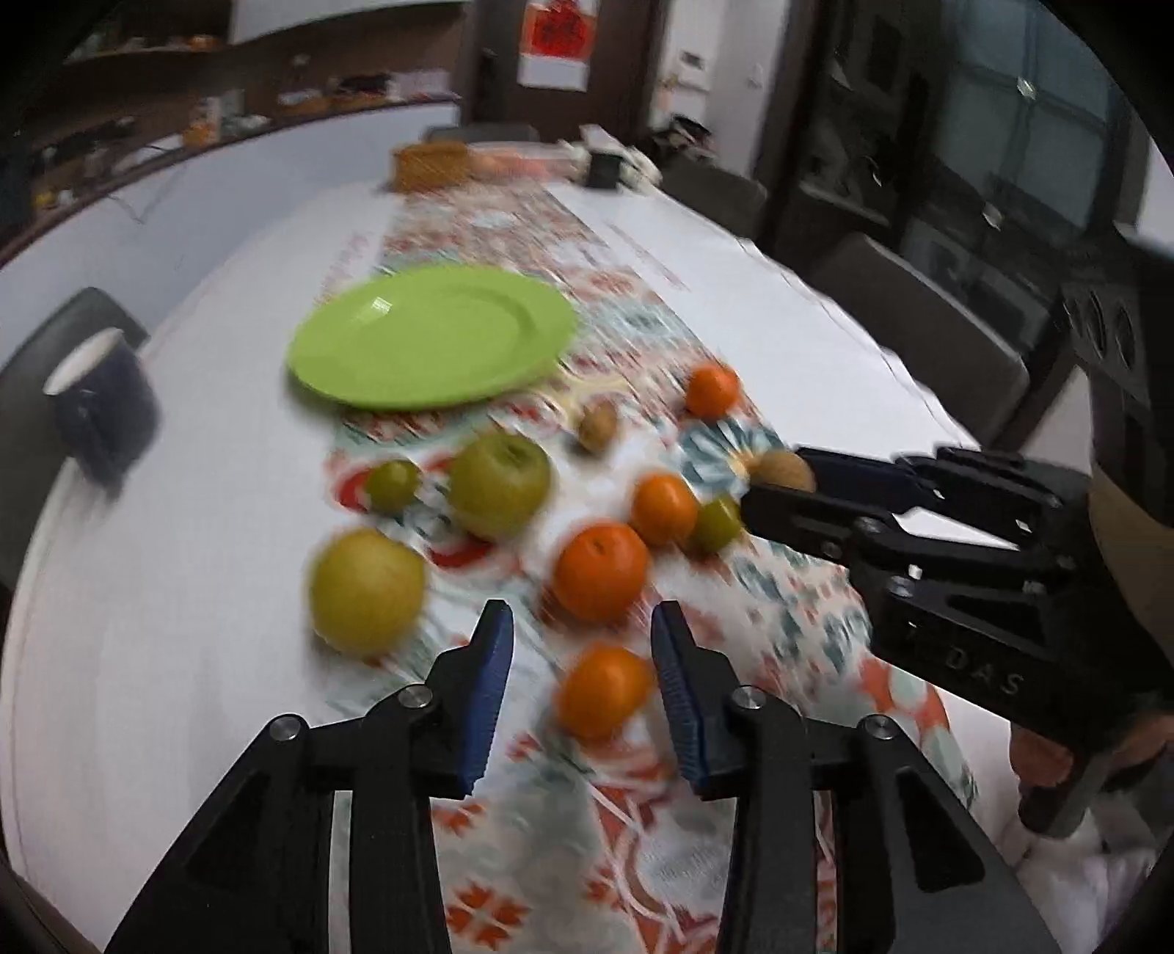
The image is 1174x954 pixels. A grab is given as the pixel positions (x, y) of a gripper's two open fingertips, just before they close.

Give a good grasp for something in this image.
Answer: [[555, 434], [632, 449]]

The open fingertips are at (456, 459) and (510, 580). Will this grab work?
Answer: Yes

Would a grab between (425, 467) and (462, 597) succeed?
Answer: No

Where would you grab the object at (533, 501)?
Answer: [[426, 506], [575, 503]]

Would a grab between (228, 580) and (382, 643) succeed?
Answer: No

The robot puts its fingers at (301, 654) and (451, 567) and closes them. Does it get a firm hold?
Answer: Yes

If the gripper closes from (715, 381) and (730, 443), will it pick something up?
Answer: Yes

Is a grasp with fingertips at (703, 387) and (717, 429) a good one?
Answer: Yes

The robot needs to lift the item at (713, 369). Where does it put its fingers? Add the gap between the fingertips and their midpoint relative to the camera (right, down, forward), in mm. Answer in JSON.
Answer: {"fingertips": [[677, 380], [741, 434]], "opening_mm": 62, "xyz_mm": [84, -62, 290]}

